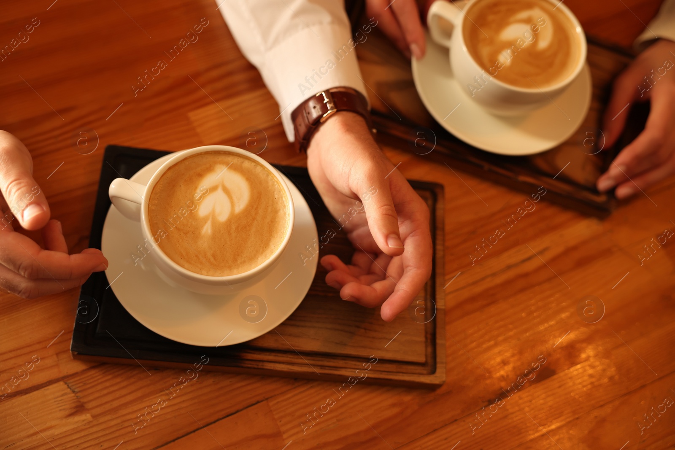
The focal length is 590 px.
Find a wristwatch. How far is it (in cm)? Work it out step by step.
Location: (325, 111)
Opposite edges: (293, 127), (363, 94)
Span in the image = √((363 − 293)² + (127 − 94)²) = 77 px
True span ≈ 6.2 cm
Depth = focal length × true span ÷ span in the image = 590 × 6.2 ÷ 77 = 47.5 cm
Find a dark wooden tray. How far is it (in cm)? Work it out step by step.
Location: (297, 337)
Opposite edges: (81, 291), (443, 332)
Span in the image = √((443 − 81)² + (332 − 291)²) = 364 px
True span ≈ 26.7 cm
Depth = focal length × true span ÷ span in the image = 590 × 26.7 ÷ 364 = 43.3 cm
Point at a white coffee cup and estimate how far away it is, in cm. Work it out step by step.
Location: (166, 266)
Opposite edges: (111, 185), (270, 268)
Span in the image = √((270 − 111)² + (268 − 185)²) = 179 px
True span ≈ 11.5 cm
Depth = focal length × true span ÷ span in the image = 590 × 11.5 ÷ 179 = 37.9 cm
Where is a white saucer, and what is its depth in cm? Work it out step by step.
Location: (201, 308)
Opposite edges: (107, 277), (308, 289)
Span in the image = √((308 − 107)² + (289 − 277)²) = 201 px
True span ≈ 13.9 cm
Depth = focal length × true span ÷ span in the image = 590 × 13.9 ÷ 201 = 40.8 cm
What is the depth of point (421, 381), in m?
0.434
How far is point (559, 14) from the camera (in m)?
0.534
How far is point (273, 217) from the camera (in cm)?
40.1
